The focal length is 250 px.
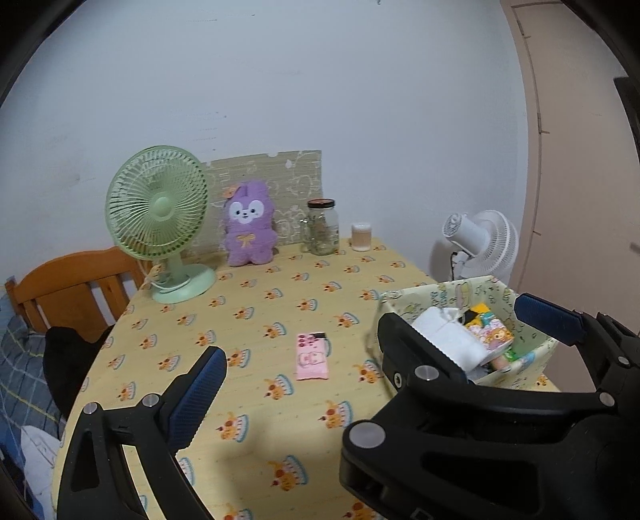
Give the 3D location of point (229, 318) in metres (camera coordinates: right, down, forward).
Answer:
(-0.167, 0.069, 0.418)

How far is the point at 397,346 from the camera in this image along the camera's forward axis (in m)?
0.086

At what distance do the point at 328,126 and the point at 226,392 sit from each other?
691 mm

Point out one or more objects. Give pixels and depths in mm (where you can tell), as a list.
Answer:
- purple plush rabbit (250, 224): 585 mm
- wooden chair (76, 288)
- small cup (361, 237): 658 mm
- white cloth (448, 336): 223 mm
- green desk fan (160, 216): 354 mm
- patterned fabric box (536, 352)

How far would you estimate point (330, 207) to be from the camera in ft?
1.993

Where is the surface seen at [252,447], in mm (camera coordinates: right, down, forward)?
(-74, 175, 208)

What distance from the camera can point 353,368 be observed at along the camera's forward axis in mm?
309

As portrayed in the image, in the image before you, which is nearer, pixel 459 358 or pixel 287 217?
pixel 459 358

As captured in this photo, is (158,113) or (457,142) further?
(457,142)

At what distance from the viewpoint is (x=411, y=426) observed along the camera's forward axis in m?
0.051

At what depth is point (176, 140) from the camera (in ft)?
1.679

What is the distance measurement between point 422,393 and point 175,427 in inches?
3.13

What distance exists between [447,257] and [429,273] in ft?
0.357

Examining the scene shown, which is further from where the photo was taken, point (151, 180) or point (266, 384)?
point (151, 180)

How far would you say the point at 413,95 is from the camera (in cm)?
61.1

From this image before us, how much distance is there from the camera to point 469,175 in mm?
795

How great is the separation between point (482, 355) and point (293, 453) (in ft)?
0.691

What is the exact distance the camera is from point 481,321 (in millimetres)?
259
